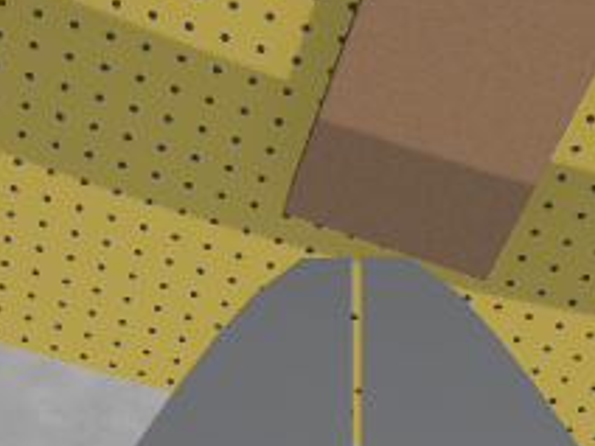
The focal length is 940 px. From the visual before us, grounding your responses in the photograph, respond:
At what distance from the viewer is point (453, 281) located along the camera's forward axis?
17.88 inches

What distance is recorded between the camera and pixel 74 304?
50.1 cm

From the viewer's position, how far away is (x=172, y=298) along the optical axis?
0.488 metres

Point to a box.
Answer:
(475, 40)

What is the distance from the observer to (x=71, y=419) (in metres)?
1.676

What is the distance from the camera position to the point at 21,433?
1.716 m
